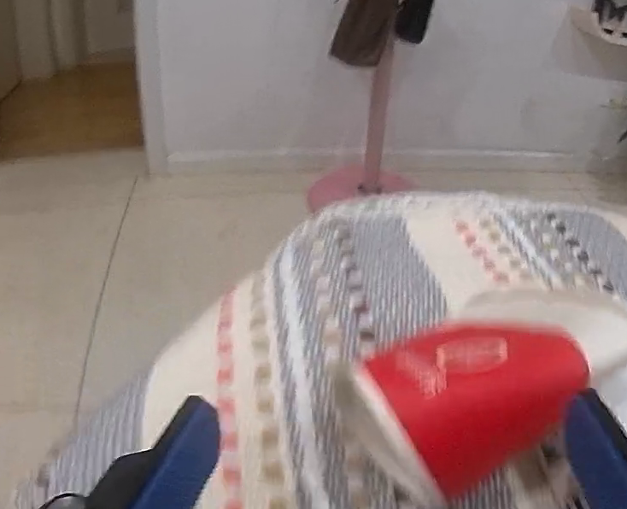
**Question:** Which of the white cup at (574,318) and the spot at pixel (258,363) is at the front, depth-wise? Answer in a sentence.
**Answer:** That would be the white cup at (574,318).

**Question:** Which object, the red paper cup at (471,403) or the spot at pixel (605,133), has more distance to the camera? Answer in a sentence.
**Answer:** I think the spot at pixel (605,133).

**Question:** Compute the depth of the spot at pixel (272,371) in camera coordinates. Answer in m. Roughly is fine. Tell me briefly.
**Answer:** Roughly 0.19 metres from the viewpoint.

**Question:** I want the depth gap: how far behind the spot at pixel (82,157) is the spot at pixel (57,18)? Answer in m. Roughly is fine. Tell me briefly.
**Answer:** 0.62 metres, approximately.

